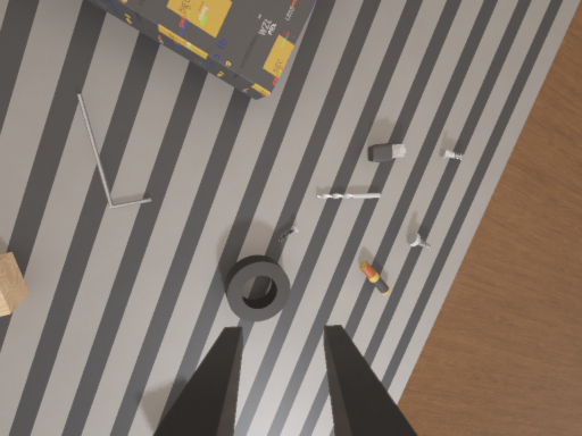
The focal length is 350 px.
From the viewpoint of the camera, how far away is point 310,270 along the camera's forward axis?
34.2cm

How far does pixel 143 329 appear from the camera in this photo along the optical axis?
304mm

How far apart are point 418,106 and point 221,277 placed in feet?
0.815

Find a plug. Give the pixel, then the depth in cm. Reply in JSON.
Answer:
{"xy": [384, 152], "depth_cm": 32.4}

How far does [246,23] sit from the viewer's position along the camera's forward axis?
0.229 meters

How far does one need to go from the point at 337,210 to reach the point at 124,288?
0.200 meters

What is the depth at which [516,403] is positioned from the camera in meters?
2.038

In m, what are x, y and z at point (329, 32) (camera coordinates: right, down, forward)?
(0.032, -0.157, 0.296)

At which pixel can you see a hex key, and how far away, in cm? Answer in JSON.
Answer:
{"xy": [99, 161], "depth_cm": 26.2}

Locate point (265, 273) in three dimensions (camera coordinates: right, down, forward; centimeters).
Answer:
(-2.2, 4.8, 30.7)

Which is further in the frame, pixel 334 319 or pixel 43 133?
pixel 334 319

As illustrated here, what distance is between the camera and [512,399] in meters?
2.015

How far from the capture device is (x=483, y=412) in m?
1.962

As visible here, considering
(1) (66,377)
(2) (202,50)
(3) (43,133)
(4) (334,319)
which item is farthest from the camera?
(4) (334,319)

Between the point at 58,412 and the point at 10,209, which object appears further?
the point at 58,412

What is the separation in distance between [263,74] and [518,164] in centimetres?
176.3

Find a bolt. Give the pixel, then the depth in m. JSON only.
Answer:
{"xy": [289, 233], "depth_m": 0.321}

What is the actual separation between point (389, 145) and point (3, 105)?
299 mm

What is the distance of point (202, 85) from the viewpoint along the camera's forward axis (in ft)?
0.900

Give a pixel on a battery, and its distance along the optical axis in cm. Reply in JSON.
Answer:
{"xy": [374, 277], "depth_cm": 35.5}

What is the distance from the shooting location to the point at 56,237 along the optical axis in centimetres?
26.6
